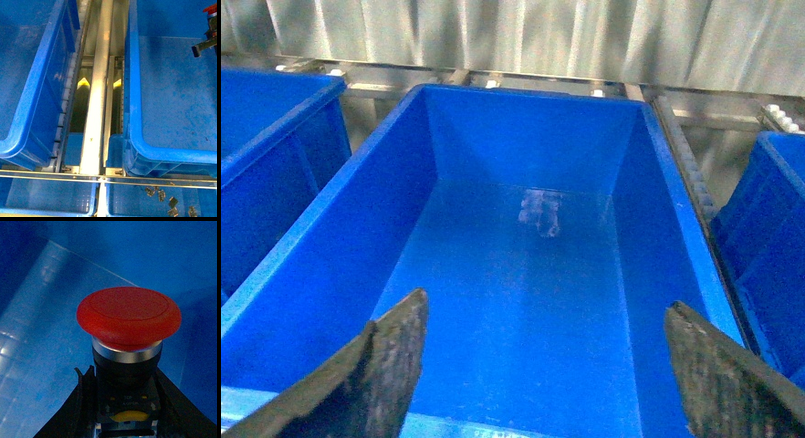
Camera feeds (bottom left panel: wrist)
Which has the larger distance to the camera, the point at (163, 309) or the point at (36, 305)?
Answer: point at (36, 305)
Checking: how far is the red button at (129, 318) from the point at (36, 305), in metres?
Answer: 0.219
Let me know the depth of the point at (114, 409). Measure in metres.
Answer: 0.071
